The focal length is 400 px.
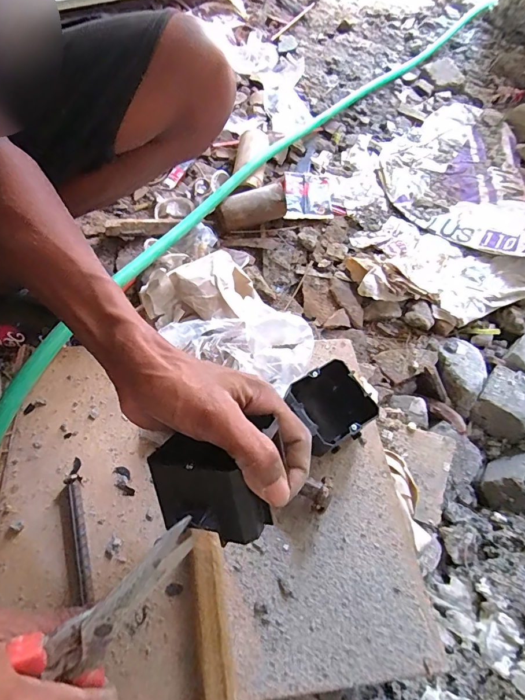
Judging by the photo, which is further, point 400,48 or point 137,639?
point 400,48

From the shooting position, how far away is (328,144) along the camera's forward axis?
0.809 m

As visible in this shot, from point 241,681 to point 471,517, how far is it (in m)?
0.368

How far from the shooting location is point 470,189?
0.789m

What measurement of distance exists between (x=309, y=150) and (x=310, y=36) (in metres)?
0.442

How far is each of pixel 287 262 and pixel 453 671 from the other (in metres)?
0.538

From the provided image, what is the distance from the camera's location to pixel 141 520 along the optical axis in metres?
0.348

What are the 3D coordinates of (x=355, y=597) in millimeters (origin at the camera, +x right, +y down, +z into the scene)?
(72, 195, 348)

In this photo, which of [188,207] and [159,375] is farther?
[188,207]

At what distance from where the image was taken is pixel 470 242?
71.1 cm

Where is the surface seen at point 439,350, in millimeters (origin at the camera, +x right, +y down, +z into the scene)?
(265, -4, 629)

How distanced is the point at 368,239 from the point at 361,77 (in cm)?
49.8

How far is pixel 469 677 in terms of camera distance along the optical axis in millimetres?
406

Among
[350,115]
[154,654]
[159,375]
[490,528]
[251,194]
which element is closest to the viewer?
[159,375]

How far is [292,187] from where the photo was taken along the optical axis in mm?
733

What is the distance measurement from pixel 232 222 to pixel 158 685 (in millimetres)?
586

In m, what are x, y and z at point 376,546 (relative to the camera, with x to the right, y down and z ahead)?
(0.095, 0.165, 0.369)

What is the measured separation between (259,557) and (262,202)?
1.724 ft

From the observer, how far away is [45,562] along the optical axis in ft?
1.059

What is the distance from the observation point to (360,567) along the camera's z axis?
359 mm

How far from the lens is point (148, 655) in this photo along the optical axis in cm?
30.8

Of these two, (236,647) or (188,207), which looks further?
(188,207)

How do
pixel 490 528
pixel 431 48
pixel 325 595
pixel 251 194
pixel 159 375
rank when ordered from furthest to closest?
1. pixel 431 48
2. pixel 251 194
3. pixel 490 528
4. pixel 325 595
5. pixel 159 375
